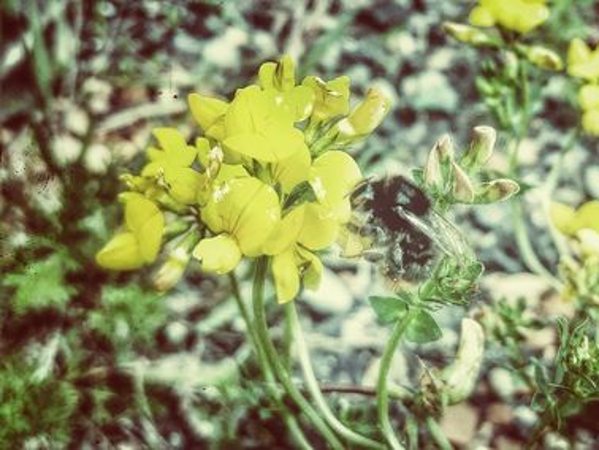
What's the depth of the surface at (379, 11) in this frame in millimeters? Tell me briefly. Somewhere near 263 millimeters.
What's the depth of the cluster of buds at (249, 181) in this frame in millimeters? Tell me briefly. Somewhere near 162 millimeters.
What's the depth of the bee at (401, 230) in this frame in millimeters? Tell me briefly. Somewhere near 174 millimeters.
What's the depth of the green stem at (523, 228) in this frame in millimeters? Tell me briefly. Somewhere near 236 millimeters.
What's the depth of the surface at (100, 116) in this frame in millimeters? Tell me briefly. Somewhere near 242 millimeters.
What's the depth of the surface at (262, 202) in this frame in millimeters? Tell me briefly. Somewhere near 162 millimeters.
